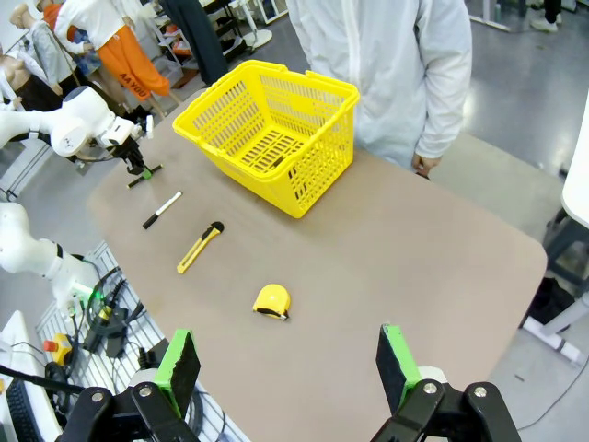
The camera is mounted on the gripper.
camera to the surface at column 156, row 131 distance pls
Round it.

106cm

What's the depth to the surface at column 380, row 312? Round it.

54cm

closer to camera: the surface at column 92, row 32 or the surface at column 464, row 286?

The surface at column 464, row 286

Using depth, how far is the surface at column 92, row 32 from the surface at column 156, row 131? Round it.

164cm

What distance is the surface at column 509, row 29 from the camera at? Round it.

225cm

